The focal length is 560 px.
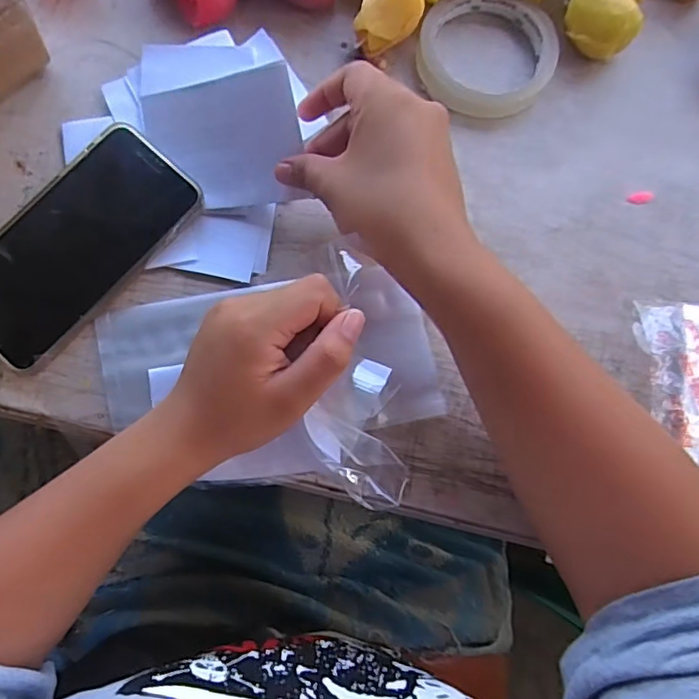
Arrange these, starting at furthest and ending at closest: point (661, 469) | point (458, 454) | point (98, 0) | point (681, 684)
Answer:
point (98, 0), point (458, 454), point (661, 469), point (681, 684)

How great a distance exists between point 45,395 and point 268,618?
0.248 metres

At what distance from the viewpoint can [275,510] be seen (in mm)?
466

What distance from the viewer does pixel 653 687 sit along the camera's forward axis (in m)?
0.235

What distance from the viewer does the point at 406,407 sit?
1.137ft

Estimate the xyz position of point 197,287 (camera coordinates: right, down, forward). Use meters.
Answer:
(-0.096, -0.038, 0.342)

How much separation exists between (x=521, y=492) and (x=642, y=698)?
9.9 centimetres

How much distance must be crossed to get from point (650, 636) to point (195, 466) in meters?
0.220

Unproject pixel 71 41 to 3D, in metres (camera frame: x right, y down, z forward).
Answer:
(-0.192, -0.210, 0.375)

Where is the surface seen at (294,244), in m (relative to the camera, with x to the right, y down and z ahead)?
(-0.037, -0.066, 0.358)

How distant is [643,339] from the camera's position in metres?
0.363

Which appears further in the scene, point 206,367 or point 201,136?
point 201,136

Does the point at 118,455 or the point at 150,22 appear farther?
the point at 150,22

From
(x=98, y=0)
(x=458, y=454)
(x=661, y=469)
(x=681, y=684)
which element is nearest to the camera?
(x=681, y=684)

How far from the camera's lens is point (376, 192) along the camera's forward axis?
0.907 feet

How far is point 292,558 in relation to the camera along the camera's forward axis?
0.461 m

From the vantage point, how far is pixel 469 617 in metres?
0.476

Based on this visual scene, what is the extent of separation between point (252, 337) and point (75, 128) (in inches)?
8.41

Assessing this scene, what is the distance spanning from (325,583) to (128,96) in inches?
15.60

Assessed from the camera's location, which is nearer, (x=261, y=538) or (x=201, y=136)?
(x=201, y=136)

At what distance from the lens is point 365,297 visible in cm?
35.7

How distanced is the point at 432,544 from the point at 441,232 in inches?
12.64

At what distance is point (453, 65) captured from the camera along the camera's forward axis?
396 mm
